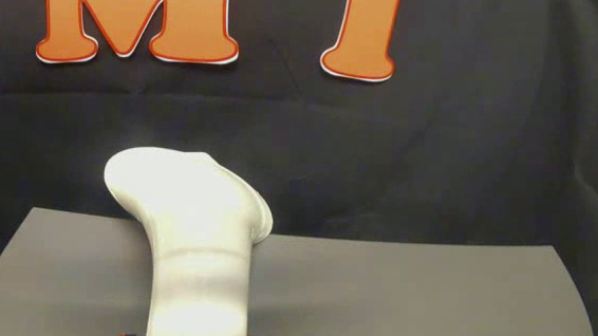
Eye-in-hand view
**Question:** camera to the flat grey garment at pixel <425, 327> distance pls
Report lengths in inches.
**Answer:** Roughly 7.9 inches

**Question:** Work out whether pixel <43, 26> or pixel <279, 312> is the more distant one.
**Answer:** Pixel <43, 26>

**Question:** between pixel <198, 30> and pixel <295, 147> which is further from camera
**Answer:** Pixel <295, 147>

**Question:** In this picture, how far from the camera is pixel <31, 120>? Report lengths in inches.
**Answer:** Roughly 21.4 inches

